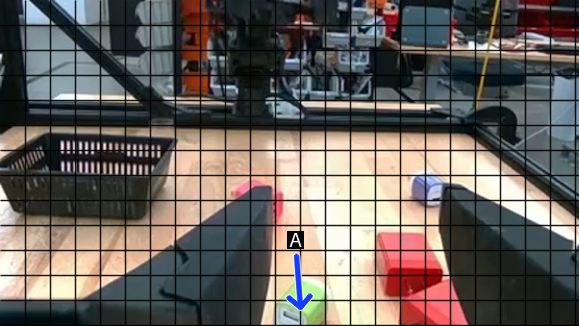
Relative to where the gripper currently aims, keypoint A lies 0.7 inches to the left and 7.0 inches down.
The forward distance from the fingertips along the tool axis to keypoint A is 6.5 inches.
